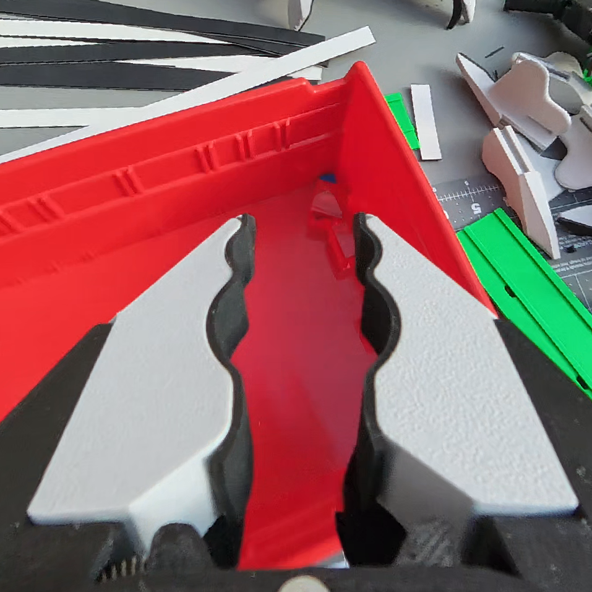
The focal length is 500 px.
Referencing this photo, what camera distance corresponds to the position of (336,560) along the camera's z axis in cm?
25.6

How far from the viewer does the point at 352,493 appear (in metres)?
0.240

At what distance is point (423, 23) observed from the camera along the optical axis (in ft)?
1.319

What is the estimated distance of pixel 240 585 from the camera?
0.055m

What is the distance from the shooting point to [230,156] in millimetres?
295

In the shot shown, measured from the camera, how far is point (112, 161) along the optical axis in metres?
0.266

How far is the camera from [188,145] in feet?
0.908

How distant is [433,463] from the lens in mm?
70

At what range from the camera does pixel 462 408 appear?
77 millimetres
